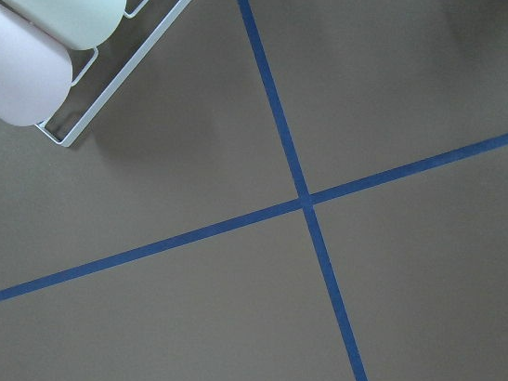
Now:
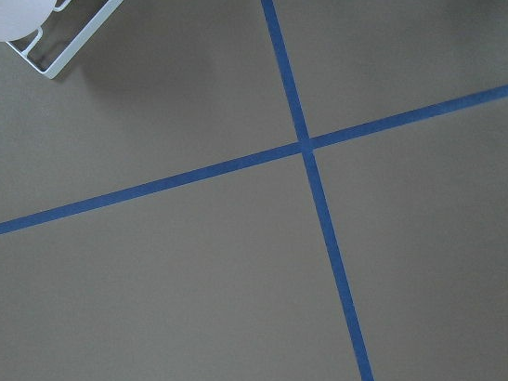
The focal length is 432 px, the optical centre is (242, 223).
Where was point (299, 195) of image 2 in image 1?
[301, 248]
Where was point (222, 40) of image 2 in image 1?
[223, 106]
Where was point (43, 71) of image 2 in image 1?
[59, 141]
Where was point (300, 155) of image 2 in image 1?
[301, 211]
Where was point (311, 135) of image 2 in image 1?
[311, 191]
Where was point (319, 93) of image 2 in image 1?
[316, 151]
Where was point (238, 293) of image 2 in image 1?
[247, 343]
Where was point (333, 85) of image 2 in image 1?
[330, 143]
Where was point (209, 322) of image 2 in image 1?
[220, 373]
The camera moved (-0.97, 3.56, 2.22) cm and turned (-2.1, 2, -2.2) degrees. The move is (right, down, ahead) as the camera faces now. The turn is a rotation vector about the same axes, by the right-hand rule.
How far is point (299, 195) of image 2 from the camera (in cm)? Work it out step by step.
Same point in image 1: (301, 248)
Lens distortion: small
Without the rotation = (301, 248) rotated by (2.1, -2, 2.2) degrees = (285, 234)
Disparity in y = 234 - 195 = 39 px
Pixels from centre = 234 - 223 = 11 px
Depth = (focal length · move down - pixels from centre · move ahead) / disparity = (432 · 3.56 - 11 · 2.22) / 39 = (1537.92 - 24.42) / 39 = 1513.5 / 39 = 38.8 cm
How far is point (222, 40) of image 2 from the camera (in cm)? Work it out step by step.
Same point in image 1: (223, 106)
Lens distortion: small
Without the rotation = (223, 106) rotated by (2.1, -2, 2.2) degrees = (212, 88)
Disparity in y = 88 - 40 = 48 px
Pixels from centre = 88 - 223 = -135 px
Depth = (focal length · move down - pixels from centre · move ahead) / disparity = (432 · 3.56 - (-135) · 2.22) / 48 = (1537.92 - (-299.7)) / 48 = 1837.62 / 48 = 38.3 cm
